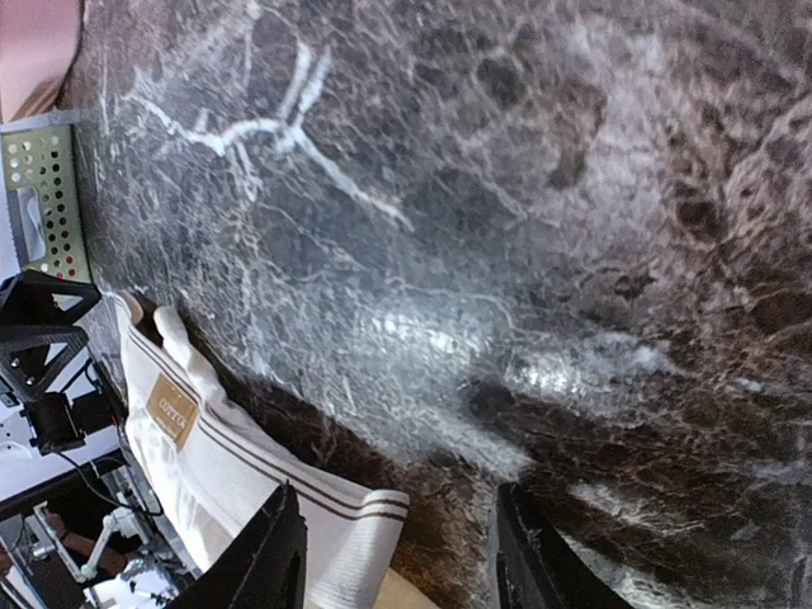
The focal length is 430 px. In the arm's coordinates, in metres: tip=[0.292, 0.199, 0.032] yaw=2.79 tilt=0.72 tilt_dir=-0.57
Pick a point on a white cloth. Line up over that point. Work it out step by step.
White cloth: at (212, 475)
Going straight down, the gripper lands at: (449, 479)
Offset right in the image ≈ -0.089 m
Offset up in the image ≈ -0.033 m
Image right, in the arm's axes = (cos(yaw), sin(yaw)) = (cos(2.79), sin(2.79)) = (-0.939, 0.344)
Image up, in the arm's axes = (-sin(yaw), cos(yaw)) = (-0.344, -0.939)
Move = offset right * image right + offset up * image up = -0.089 * (-0.939, 0.344) + (-0.033) * (-0.344, -0.939) = (0.095, 0.000) m
Goal = tip + move = (0.292, 0.199) + (0.095, 0.000) = (0.387, 0.199) m
Distance to move = sqrt(0.095^2 + 0.000^2) = 0.095 m
Lined up to begin with (within 0.02 m)? 0.095 >= 0.02, so no
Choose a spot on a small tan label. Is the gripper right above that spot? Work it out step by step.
Small tan label: at (173, 411)
Going straight down, the gripper lands at: (449, 479)
Offset right in the image ≈ -0.152 m
Offset up in the image ≈ -0.035 m (measured in the arm's xy plane; from this camera angle, the point appears above the landing spot)
Image right, in the arm's axes = (cos(yaw), sin(yaw)) = (cos(2.79), sin(2.79)) = (-0.939, 0.344)
Image up, in the arm's axes = (-sin(yaw), cos(yaw)) = (-0.344, -0.939)
Move = offset right * image right + offset up * image up = -0.152 * (-0.939, 0.344) + (-0.035) * (-0.344, -0.939) = (0.155, -0.019) m
Goal = tip + move = (0.292, 0.199) + (0.155, -0.019) = (0.447, 0.180) m
Distance to move = sqrt(0.155^2 + (-0.019)^2) = 0.156 m
Lined up (within 0.02 m)? 0.156 >= 0.02, so no
